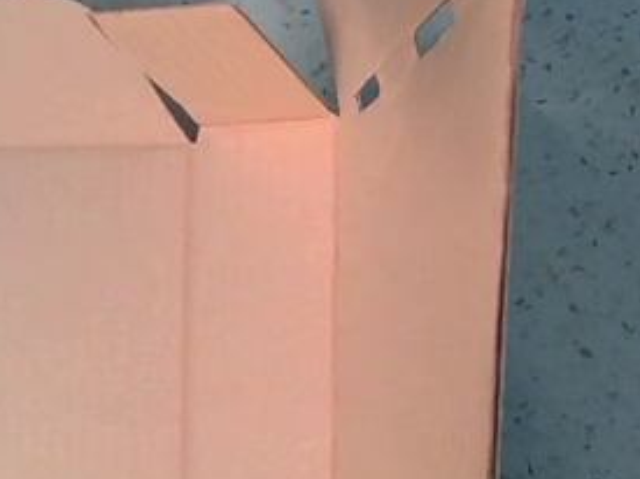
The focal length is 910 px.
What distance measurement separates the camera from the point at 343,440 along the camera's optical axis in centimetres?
20.7

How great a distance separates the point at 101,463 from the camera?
0.753 feet

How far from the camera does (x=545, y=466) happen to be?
0.226 metres

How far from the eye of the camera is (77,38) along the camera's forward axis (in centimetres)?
23.2

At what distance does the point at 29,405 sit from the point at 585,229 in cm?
14.6

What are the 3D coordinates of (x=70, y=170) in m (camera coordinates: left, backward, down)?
(0.060, -0.238, -0.017)

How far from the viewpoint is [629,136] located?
23.8 centimetres

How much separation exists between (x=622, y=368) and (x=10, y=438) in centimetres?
15.2

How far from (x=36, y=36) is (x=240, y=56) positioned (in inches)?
2.26

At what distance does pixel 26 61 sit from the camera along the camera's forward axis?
23.7 centimetres

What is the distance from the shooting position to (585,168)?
23.8 centimetres

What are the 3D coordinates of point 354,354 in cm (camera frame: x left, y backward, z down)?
(-0.8, -19.6, 2.5)

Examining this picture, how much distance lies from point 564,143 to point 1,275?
14.7 centimetres

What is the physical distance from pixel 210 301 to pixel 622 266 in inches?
4.16

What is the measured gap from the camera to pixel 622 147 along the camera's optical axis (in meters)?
0.238

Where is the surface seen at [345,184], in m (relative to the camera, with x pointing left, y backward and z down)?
(-0.006, -0.212, -0.013)

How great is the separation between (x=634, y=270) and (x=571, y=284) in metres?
0.017

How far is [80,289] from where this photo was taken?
23.5 centimetres
